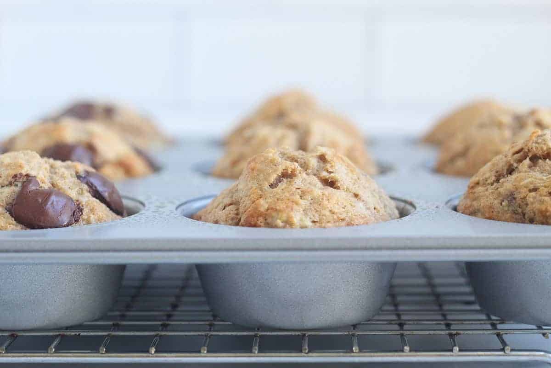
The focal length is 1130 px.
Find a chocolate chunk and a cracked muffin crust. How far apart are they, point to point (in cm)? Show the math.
Chocolate chunk: pixel (44, 207), depth ≈ 35.1 cm
Cracked muffin crust: pixel (300, 193), depth ≈ 35.9 cm
Gap in the image plane ≈ 8.0 cm
Depth gap = 35.9 - 35.1 = 0.8 cm
Distance = √(gap in the image plane² + depth gap²) = √(8.0² + 0.8²) = 8.0 cm
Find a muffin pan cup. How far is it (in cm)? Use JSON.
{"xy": [295, 292], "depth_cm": 34.3}
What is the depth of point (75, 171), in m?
0.383
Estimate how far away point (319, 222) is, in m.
0.351
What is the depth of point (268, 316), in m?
0.348
